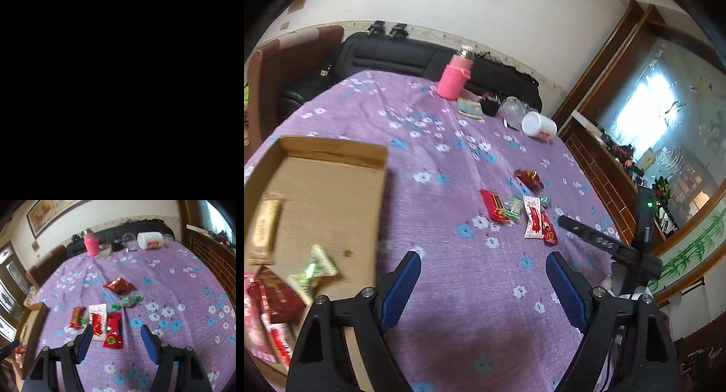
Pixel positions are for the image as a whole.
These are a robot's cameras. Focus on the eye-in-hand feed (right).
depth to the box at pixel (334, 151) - 19.5 centimetres
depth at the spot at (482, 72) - 123.8 centimetres
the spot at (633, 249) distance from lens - 16.7 centimetres
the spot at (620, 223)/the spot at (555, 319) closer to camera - the spot at (555, 319)
